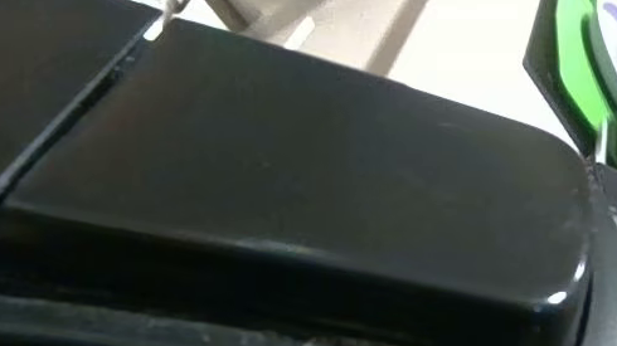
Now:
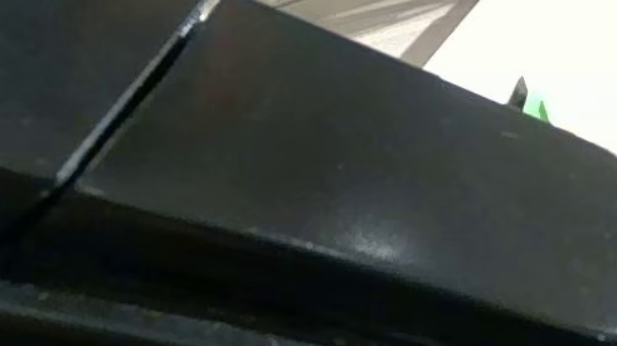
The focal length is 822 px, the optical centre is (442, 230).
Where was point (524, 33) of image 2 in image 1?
out of view
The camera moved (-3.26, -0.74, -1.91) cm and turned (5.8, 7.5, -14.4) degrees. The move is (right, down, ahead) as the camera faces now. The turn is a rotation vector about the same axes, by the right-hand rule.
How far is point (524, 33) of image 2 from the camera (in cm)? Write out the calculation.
In image 1: out of view, so can't triangulate
Depth by eye ≈ 115.5 cm
